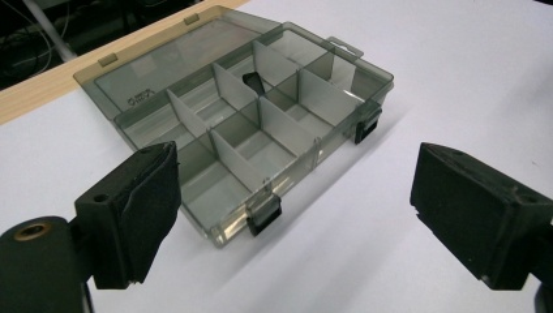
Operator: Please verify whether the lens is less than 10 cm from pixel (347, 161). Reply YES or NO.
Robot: NO.
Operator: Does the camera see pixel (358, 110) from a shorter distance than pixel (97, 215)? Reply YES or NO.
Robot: NO.
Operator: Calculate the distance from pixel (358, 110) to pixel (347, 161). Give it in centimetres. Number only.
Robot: 4.4
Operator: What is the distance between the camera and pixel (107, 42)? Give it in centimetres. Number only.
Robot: 149.4
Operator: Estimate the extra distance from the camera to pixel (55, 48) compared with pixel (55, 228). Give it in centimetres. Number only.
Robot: 141.3
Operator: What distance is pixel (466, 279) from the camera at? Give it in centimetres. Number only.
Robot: 18.0
